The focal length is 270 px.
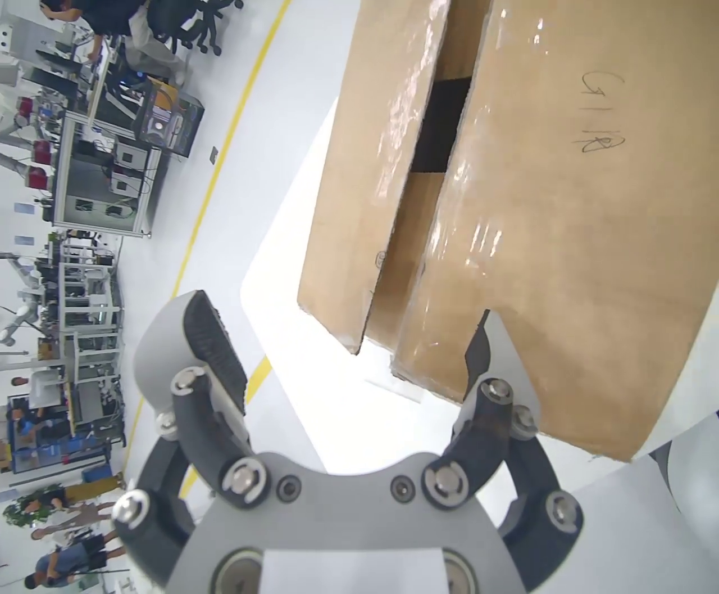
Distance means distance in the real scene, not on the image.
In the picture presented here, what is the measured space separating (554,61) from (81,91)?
344.9cm

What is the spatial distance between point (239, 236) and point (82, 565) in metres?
5.34

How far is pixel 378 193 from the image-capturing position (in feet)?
0.52

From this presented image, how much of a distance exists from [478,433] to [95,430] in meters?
5.88

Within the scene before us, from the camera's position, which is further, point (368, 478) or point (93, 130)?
point (93, 130)

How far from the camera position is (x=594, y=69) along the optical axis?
102 millimetres

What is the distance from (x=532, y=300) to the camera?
0.12 m

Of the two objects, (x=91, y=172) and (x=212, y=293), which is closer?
(x=212, y=293)

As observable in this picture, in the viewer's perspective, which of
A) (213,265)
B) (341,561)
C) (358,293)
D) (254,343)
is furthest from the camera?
(213,265)

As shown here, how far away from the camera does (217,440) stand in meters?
0.07

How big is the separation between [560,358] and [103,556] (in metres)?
6.38

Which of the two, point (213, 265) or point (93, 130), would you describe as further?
point (93, 130)

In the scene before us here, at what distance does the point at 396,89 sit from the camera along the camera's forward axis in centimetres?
15.3

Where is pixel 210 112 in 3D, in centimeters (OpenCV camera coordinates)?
(-111.6, -150.3, 208.5)

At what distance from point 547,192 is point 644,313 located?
6.2 centimetres

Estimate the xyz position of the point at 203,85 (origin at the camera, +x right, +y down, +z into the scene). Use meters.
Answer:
(-1.263, -1.842, 2.200)

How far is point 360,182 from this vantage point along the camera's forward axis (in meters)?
0.17

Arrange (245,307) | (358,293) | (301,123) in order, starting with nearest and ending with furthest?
(358,293)
(245,307)
(301,123)

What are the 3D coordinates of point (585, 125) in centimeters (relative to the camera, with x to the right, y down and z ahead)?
(10.0, -7.3, 10.4)

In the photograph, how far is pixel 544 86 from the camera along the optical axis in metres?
0.11

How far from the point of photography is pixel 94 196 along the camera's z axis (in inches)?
102.78

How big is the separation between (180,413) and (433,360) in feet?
0.37

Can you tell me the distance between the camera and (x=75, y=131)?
2.31 m
